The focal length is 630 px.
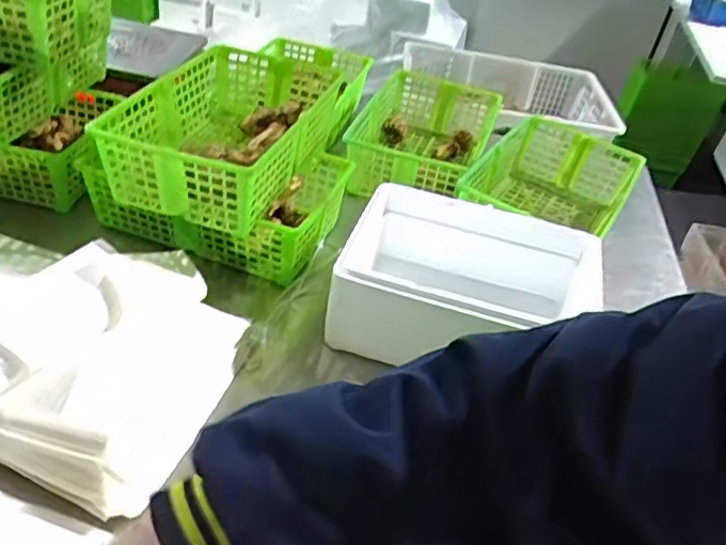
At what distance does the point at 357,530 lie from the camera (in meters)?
0.323

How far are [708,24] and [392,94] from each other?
743 millimetres

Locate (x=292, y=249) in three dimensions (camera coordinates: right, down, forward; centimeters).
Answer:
(-8.7, -2.8, 77.0)

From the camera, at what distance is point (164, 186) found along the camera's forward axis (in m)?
0.708

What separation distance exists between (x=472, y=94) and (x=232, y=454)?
89.8 cm

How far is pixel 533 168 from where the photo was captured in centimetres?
108.5

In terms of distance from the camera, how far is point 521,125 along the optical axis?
1.142 m

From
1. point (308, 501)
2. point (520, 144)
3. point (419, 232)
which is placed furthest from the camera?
point (520, 144)

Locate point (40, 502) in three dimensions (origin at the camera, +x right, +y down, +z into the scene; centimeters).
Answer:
(-28.2, 20.1, 53.5)

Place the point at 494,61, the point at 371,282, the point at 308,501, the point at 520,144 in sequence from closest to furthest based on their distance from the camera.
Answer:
the point at 308,501, the point at 371,282, the point at 520,144, the point at 494,61

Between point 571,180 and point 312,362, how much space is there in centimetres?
56.6

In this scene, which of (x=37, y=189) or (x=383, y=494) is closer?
(x=383, y=494)

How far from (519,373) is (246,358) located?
43.6 cm

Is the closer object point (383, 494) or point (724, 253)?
point (383, 494)

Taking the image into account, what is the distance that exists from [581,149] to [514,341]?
0.786 metres

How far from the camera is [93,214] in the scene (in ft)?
2.868

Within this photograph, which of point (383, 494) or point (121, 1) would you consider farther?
point (121, 1)

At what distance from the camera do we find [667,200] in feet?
7.160

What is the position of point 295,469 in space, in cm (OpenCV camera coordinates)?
(-3.5, 10.2, 32.2)

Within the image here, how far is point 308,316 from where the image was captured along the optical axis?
0.789m

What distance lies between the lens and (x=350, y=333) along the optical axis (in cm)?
72.7

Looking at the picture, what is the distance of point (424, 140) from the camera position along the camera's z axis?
1.132 meters

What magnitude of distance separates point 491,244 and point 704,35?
905 millimetres
